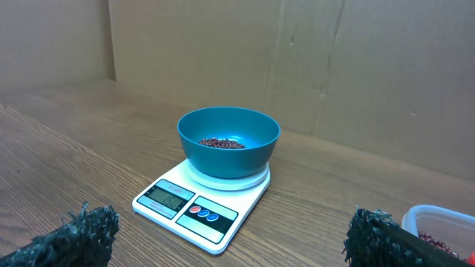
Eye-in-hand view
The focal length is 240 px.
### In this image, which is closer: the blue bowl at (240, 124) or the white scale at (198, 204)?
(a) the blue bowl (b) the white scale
b

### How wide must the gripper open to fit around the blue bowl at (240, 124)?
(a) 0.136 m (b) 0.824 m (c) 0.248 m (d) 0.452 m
a

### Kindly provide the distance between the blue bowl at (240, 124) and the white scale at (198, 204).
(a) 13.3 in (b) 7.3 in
b

